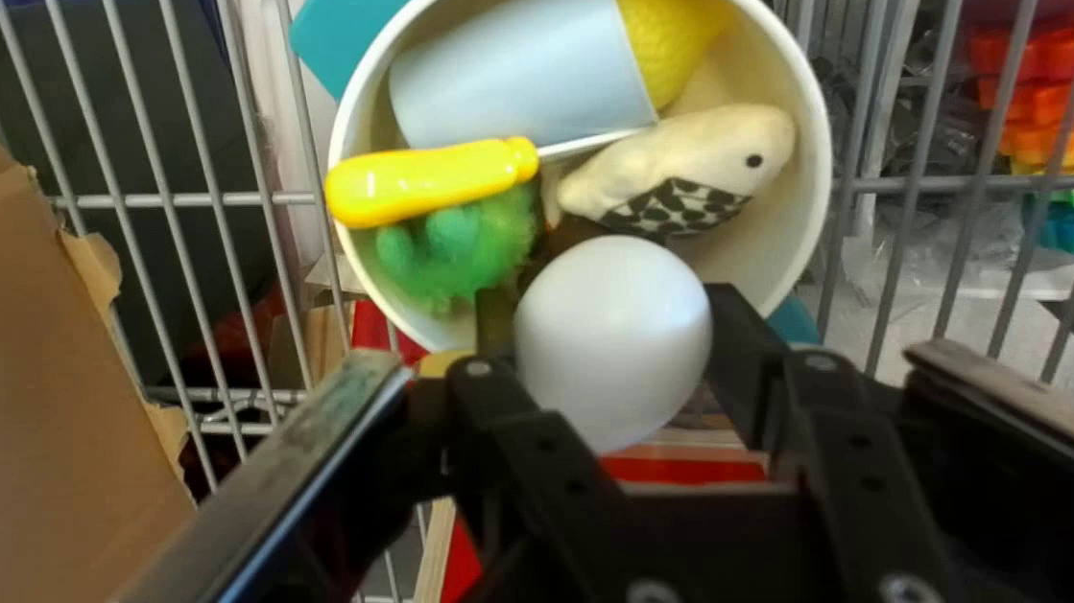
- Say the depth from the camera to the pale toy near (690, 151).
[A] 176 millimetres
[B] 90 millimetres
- [A] 176 millimetres
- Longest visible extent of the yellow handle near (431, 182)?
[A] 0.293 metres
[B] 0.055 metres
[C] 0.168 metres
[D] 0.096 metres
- [B] 0.055 metres
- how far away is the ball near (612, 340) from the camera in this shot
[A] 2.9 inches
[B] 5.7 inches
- [B] 5.7 inches
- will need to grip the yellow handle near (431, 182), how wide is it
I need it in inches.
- 0.6 inches
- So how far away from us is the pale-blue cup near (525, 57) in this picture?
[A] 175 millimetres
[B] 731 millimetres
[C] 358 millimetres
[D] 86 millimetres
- [A] 175 millimetres
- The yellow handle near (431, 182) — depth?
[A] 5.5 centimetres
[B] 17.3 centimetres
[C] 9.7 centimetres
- [B] 17.3 centimetres
